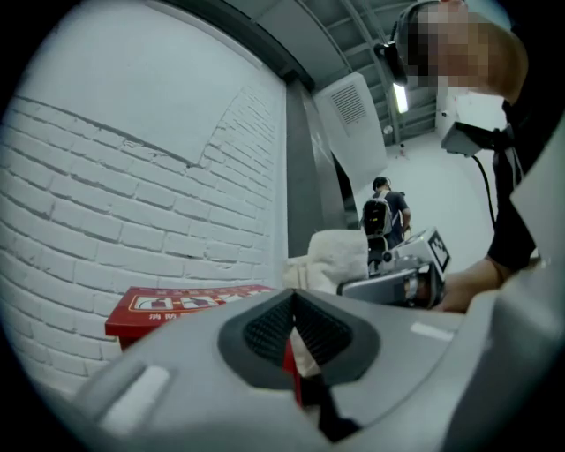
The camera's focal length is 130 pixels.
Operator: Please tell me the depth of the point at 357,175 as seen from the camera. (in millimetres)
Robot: I'd say 3736 mm.
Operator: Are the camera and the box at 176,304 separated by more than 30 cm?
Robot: Nope.
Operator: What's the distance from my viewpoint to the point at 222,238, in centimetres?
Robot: 43.7 cm or so.
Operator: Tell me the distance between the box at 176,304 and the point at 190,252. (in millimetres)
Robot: That's roughly 216 mm.
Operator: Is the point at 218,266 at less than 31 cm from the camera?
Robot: Nope.
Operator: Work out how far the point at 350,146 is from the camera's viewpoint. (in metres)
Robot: Around 2.970 m.
